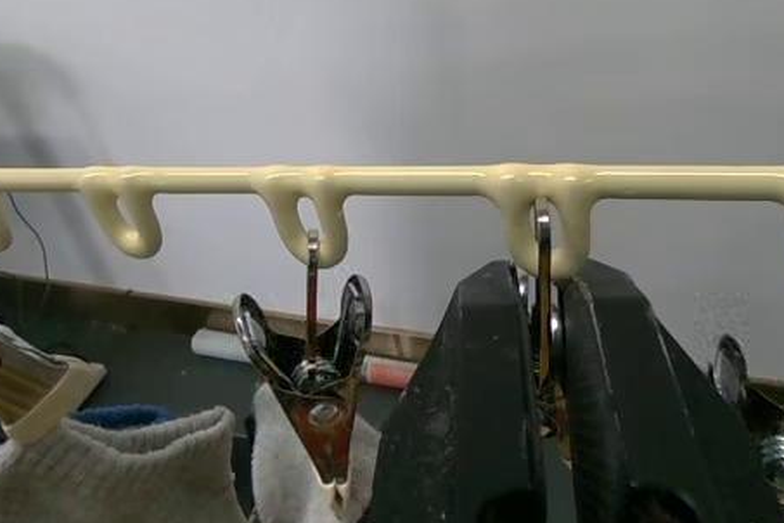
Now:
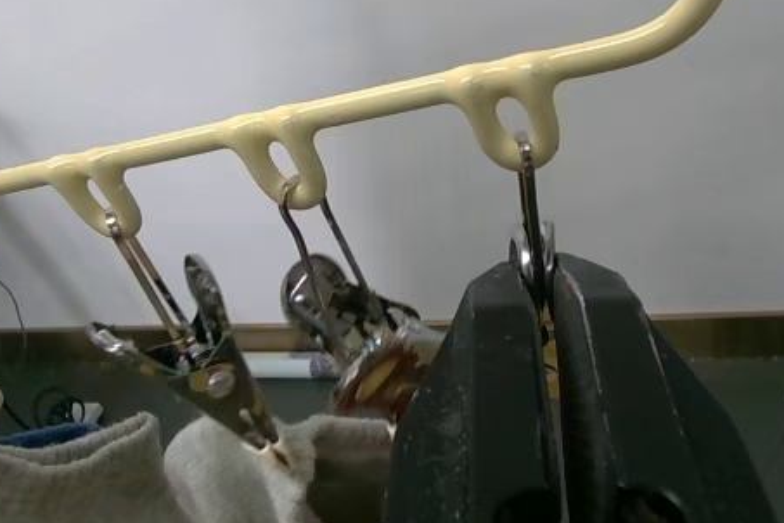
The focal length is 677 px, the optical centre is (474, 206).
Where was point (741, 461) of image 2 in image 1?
on the gripper
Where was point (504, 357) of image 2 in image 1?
on the gripper
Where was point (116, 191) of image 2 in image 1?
moved
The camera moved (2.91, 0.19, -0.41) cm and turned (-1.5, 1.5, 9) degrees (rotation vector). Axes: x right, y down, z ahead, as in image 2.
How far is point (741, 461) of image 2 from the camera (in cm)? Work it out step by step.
In image 1: it moves with the camera, so can't triangulate
Depth by eye ~ 6.3 cm
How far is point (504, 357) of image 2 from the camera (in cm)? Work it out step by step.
In image 1: it moves with the camera, so can't triangulate
Depth by eye ~ 7.2 cm
